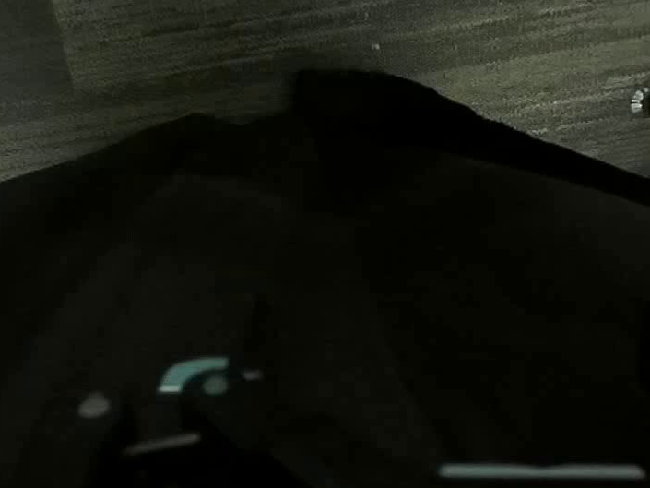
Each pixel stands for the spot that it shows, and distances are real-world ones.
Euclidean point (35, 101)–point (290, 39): 0.50 m.
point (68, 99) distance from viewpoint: 1.30 m.
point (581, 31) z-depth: 1.33 m.
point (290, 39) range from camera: 1.29 m.
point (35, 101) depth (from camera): 1.30 m.
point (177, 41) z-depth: 1.28 m.
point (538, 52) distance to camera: 1.33 m.
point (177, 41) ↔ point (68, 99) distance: 0.24 m.
